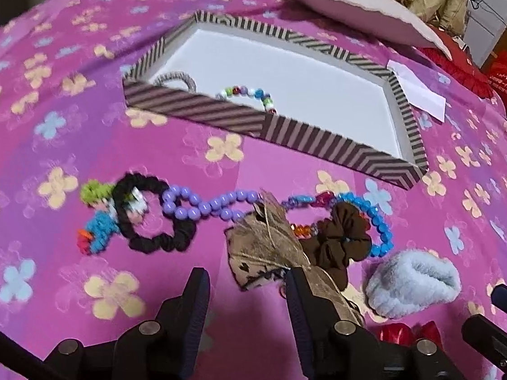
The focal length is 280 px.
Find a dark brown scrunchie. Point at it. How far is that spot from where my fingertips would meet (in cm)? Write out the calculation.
Where the fingertips would meet: at (248, 276), depth ≈ 13.1 cm
Dark brown scrunchie: at (342, 240), depth ≈ 19.0 cm
Forward = object depth − fingertip depth = 19.0 − 13.1 = 5.9 cm
Right of the fingertips ≈ 6.7 cm
Down from the fingertips ≈ -0.9 cm
Distance = √(forward² + right² + down²) = √(5.9² + 6.7² + (-0.9)²) = 9.0 cm
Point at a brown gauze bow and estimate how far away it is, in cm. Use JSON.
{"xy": [262, 244], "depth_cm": 18.7}
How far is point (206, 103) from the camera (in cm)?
24.1
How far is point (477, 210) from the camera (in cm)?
28.7
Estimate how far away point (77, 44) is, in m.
0.321
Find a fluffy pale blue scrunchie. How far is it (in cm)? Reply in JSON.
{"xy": [412, 280], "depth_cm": 16.7}
